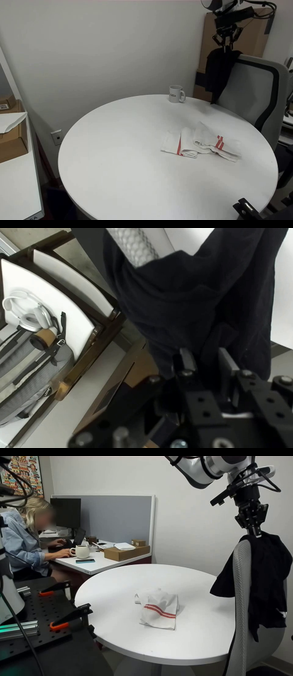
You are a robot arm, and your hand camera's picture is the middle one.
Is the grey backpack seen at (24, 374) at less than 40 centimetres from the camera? No
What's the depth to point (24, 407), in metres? 0.923 metres
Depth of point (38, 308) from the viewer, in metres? 0.888 metres
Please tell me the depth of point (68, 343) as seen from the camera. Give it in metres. 0.953 metres
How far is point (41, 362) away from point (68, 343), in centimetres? 13.5 centimetres
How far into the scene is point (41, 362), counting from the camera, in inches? 37.4 inches
